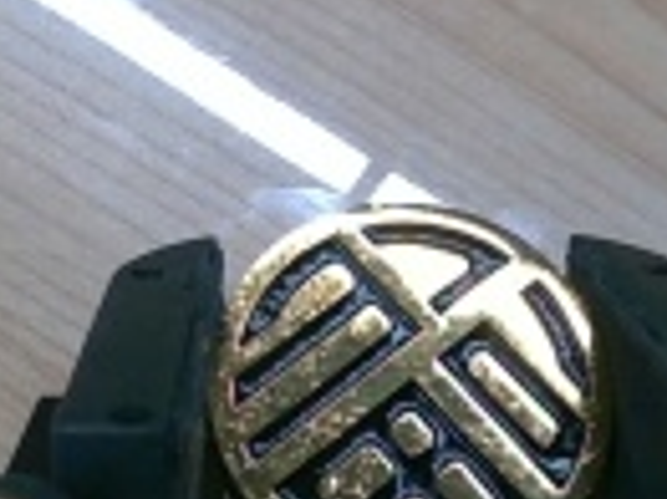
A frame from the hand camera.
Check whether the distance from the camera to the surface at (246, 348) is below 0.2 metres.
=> yes
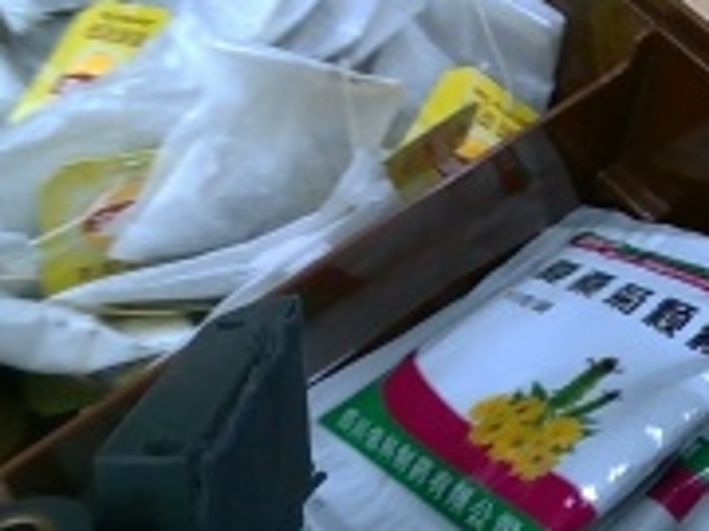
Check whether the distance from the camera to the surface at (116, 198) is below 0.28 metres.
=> yes
